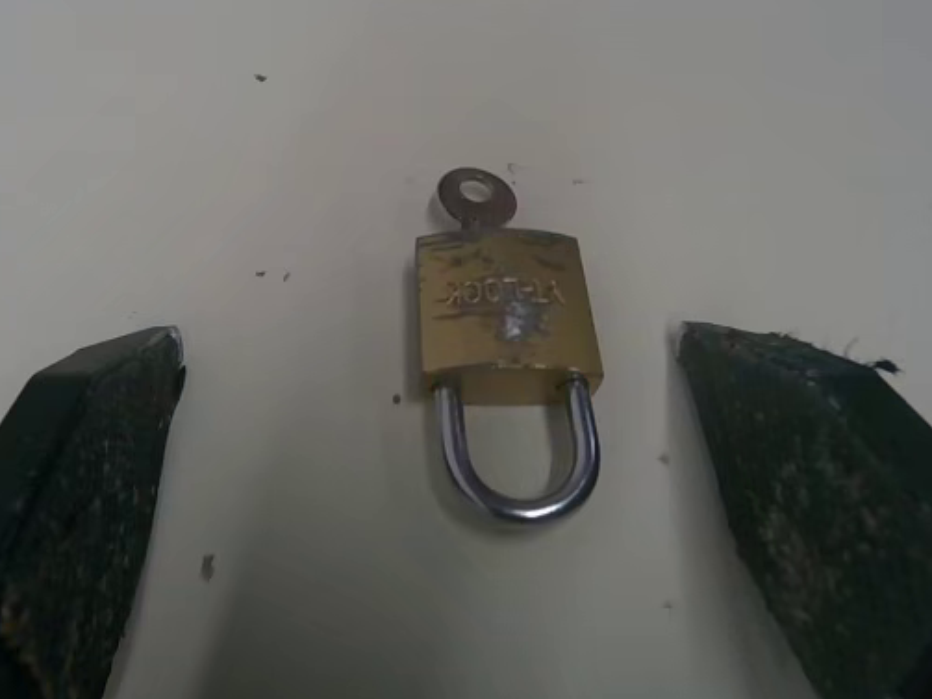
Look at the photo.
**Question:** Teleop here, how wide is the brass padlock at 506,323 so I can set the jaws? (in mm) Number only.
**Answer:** 23

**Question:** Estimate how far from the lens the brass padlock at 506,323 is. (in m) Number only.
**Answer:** 0.094

